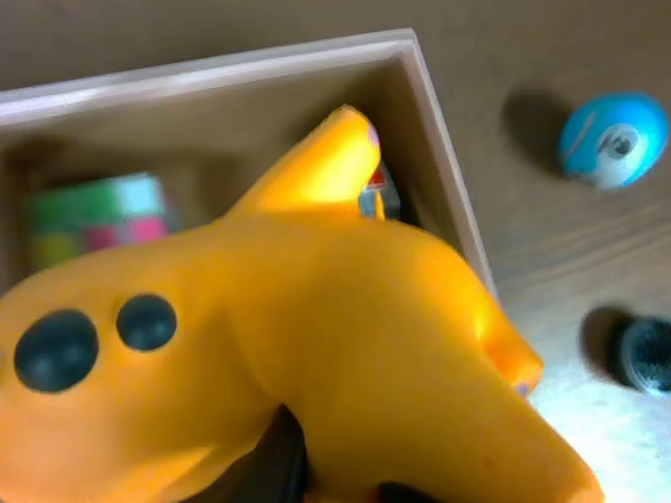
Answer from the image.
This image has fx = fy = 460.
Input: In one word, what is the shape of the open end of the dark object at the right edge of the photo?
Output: Round
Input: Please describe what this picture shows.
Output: A soft-looking orange-yellow item with dark round spots is held close to the camera above an open box containing colourful objects, while a blue and white rounded object and a dark cylindrical object rest on the surface to the right.
Input: How far away from the viewer does the point at (x=640, y=206) sit?
Output: 32.6cm
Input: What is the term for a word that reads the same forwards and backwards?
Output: Such a word is called a palindrome.
Input: What depth does the camera see the container at (x=178, y=77) at?
Output: 18.4cm
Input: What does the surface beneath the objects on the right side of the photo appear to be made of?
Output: The surface appears to be made of wood.
Input: how far is it the point at (x=547, y=322) to the container at (x=178, y=77)
Output: 26.4cm
